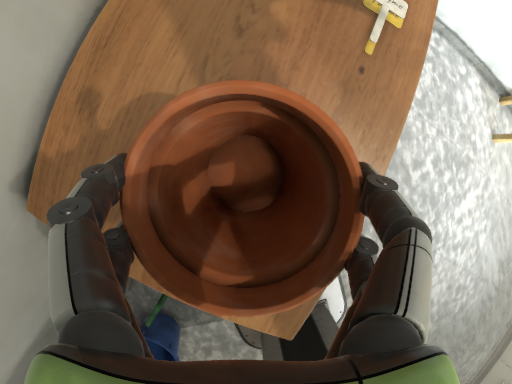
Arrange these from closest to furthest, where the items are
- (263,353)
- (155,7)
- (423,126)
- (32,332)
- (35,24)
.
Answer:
(35,24)
(155,7)
(32,332)
(263,353)
(423,126)

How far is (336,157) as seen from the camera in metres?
0.122

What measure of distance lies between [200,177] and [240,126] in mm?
58

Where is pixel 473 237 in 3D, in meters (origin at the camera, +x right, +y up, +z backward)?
(1.417, -0.296, -1.219)

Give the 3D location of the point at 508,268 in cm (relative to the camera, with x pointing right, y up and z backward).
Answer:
(209.2, -63.4, -130.1)

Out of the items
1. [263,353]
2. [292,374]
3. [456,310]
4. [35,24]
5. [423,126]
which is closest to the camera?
[292,374]

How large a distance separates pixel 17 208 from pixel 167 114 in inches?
13.48

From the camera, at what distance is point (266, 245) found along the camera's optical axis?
0.180 m

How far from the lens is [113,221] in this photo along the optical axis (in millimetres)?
268

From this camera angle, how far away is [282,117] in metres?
0.130

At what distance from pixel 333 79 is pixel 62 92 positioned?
335 millimetres

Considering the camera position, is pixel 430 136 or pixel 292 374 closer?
pixel 292 374

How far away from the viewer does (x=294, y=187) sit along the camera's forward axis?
0.197 meters

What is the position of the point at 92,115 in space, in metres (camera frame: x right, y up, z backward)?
(-0.194, 0.091, -0.250)

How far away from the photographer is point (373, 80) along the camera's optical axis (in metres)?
0.263

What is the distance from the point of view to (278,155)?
0.216m

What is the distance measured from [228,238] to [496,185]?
193.3 centimetres

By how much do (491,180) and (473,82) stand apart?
25.51 inches

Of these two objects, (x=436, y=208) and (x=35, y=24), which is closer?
(x=35, y=24)

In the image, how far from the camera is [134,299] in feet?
3.741

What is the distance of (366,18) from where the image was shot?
0.825ft

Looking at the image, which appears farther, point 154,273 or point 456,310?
point 456,310

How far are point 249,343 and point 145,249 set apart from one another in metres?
1.003
